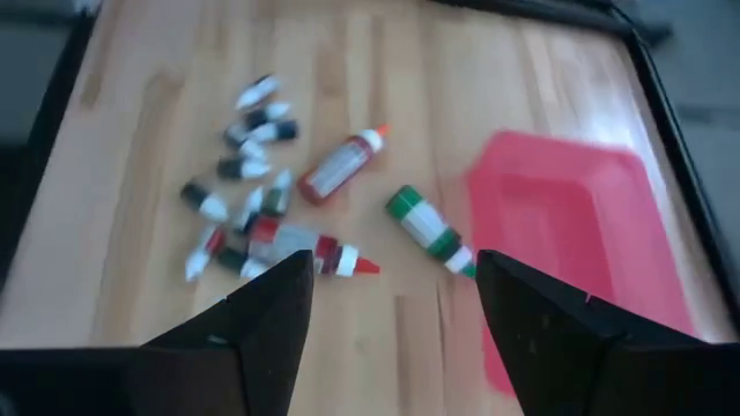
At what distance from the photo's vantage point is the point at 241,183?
36.5cm

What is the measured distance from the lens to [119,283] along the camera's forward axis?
309 millimetres

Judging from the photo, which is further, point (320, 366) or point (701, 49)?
point (701, 49)

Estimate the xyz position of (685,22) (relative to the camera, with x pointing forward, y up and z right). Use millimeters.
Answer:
(642, 321, 545)

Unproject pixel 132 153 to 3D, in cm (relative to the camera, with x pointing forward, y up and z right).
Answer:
(35.3, 5.3, -22.3)

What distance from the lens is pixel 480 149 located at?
0.450 metres

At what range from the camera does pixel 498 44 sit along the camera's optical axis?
0.527 metres

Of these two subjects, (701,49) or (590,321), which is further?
(701,49)

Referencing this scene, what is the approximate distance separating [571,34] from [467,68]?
0.215 m

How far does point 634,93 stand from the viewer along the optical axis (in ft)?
1.820

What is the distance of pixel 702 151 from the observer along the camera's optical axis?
1.705 ft

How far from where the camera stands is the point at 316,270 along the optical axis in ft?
1.075

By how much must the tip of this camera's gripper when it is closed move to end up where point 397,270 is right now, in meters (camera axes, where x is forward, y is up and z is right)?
(0.259, -0.042, 0.018)

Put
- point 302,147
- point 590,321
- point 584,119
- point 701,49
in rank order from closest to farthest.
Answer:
1. point 590,321
2. point 302,147
3. point 584,119
4. point 701,49

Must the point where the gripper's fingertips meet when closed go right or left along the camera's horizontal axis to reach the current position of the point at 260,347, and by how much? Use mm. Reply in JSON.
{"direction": "left", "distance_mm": 29}

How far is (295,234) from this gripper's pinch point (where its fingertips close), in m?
0.229

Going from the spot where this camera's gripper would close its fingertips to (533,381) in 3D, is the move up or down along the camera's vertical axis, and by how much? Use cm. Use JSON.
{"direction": "down", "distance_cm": 2.1}

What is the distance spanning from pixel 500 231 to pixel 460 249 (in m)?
0.078

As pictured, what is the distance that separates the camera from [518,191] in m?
0.438

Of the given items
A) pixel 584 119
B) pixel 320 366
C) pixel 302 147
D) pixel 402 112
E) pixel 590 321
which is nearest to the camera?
pixel 590 321

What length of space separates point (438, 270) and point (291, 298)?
1.022 ft

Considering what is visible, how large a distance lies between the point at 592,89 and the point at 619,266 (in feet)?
0.867

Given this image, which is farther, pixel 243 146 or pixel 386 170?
pixel 386 170

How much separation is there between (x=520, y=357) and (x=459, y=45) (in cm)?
49.9

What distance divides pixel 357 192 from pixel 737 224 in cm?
49.4

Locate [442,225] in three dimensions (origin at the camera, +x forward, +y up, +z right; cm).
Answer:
(36.0, -1.6, 7.0)

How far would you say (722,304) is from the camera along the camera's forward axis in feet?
1.446
